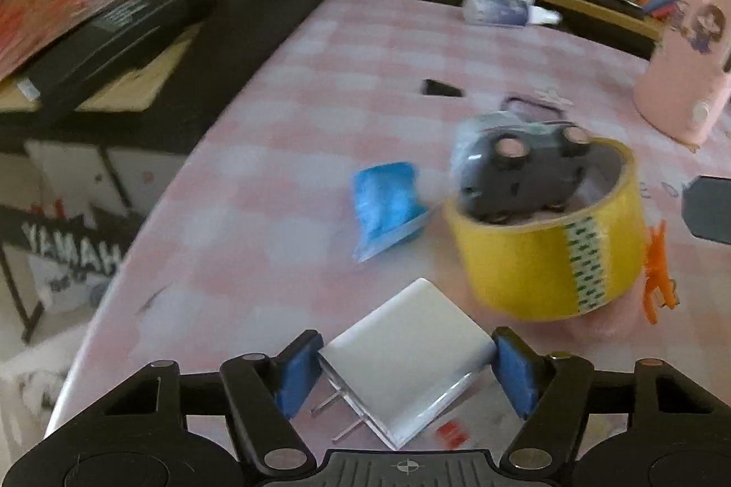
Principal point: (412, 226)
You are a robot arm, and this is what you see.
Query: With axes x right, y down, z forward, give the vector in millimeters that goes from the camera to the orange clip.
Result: (118, 19, 174)
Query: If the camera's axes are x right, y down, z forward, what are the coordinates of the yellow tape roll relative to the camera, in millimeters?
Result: (48, 6, 138)
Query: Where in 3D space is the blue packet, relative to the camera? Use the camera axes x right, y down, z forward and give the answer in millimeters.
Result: (-11, -17, 201)
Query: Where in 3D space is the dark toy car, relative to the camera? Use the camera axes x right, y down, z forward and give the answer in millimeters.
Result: (44, -23, 152)
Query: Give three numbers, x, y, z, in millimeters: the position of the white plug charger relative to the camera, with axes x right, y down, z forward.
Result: (0, 40, 125)
